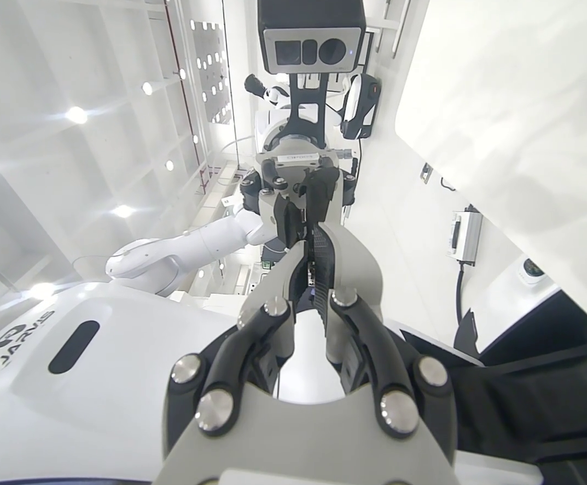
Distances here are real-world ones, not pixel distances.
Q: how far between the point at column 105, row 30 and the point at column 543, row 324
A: 7.06 m
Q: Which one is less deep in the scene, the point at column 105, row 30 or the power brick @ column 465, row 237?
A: The power brick @ column 465, row 237
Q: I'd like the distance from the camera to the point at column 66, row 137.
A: 4.30 m
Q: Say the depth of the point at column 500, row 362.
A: 0.60 m
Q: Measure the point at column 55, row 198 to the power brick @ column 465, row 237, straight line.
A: 5.66 m
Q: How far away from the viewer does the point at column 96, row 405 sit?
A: 0.31 m
